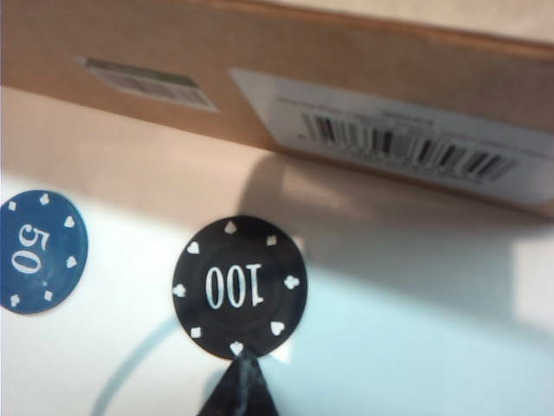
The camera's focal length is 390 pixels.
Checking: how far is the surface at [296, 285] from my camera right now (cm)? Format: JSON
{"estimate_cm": 10.6}
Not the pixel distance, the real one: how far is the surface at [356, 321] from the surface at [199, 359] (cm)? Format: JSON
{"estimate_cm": 4.4}
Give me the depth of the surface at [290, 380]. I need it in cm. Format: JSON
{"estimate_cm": 10.3}
